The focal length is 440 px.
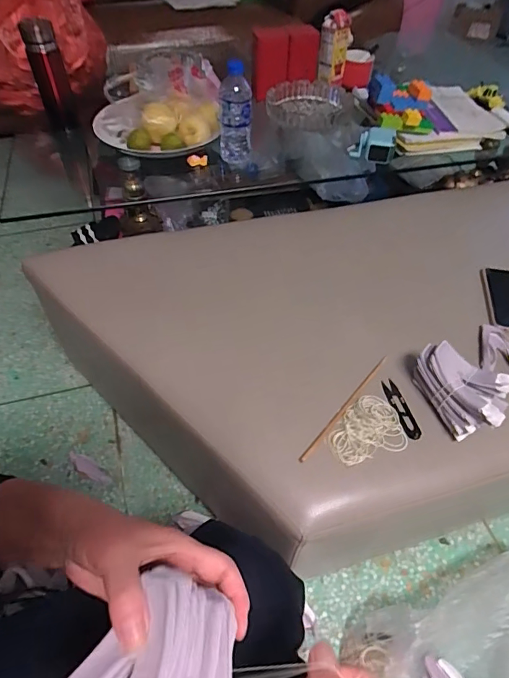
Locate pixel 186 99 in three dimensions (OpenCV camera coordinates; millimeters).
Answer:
(-151, -530, 980)

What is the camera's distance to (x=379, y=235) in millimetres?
1017

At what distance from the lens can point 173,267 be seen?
3.289 feet

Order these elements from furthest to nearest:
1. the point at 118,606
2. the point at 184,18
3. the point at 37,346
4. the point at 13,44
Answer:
the point at 184,18
the point at 37,346
the point at 13,44
the point at 118,606

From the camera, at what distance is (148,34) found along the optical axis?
161.4cm

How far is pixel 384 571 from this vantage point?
848 mm

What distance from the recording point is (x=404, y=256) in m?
1.008

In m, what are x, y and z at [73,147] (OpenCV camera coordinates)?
(-0.439, -0.465, 1.073)

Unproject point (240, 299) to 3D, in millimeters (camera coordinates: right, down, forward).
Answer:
(-33, -95, 1053)

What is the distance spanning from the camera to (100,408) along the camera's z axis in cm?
104.9

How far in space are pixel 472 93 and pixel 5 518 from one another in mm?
1438

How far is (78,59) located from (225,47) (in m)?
0.936

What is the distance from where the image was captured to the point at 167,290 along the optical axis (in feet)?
3.385

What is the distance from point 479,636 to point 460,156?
41.16 inches

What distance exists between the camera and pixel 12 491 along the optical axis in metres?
0.325

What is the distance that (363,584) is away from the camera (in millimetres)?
832

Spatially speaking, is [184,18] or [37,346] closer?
[37,346]

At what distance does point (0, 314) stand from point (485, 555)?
1319 millimetres

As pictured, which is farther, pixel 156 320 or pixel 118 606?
pixel 156 320

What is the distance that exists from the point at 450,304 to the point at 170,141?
28.57 inches

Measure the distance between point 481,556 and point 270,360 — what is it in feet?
1.989

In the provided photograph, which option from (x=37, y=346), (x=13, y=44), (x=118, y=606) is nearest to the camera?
(x=118, y=606)

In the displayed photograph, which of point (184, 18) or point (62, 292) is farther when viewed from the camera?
point (184, 18)
